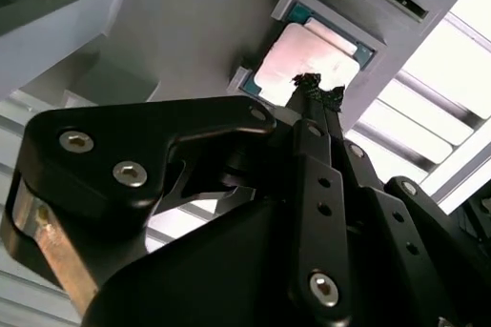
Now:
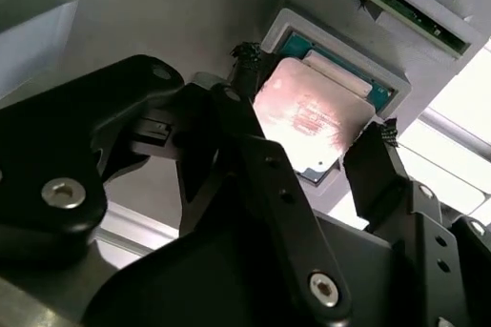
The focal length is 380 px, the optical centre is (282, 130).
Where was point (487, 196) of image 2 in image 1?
[454, 148]
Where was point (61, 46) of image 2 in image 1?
[114, 14]
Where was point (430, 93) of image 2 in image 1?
[403, 56]
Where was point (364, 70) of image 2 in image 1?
[351, 34]
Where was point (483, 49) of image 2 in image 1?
[445, 20]
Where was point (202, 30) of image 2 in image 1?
[226, 3]
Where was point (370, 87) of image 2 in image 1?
[355, 47]
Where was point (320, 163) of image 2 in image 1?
hidden
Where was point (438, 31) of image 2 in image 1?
[405, 2]
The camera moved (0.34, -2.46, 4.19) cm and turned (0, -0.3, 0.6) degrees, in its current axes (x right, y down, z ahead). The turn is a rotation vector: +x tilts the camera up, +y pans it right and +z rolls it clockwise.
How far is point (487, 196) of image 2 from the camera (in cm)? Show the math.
Same point in image 1: (454, 148)
Lens distortion: small
With the camera's turn undone = (454, 148) rotated by (0, 0.3, -0.6) degrees = (457, 146)
Shift in y = 146 − 196 = -50 px
Pixels from centre = 146 − 130 = 16 px
Depth = (focal length × move down − pixels from centre × move ahead) ÷ shift = (380 × (-2.46) − 16 × 4.19) ÷ (-50) = (-934.8 − 67.04) ÷ (-50) = -1001.84 ÷ (-50) = 20.0 cm
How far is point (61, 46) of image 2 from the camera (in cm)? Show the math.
Same point in image 1: (114, 14)
Lens distortion: small
With the camera's turn undone = (114, 14) rotated by (0, 0.3, -0.6) degrees = (115, 16)
Shift in x = 115 − 61 = 54 px
Pixels from centre = 115 − 282 = -167 px
Depth = (focal length × move right − pixels from centre × move ahead) ÷ shift = (380 × 0.34 − (-167) × 4.19) ÷ 54 = (129.2 − (-699.73)) ÷ 54 = 828.93 ÷ 54 = 15.4 cm
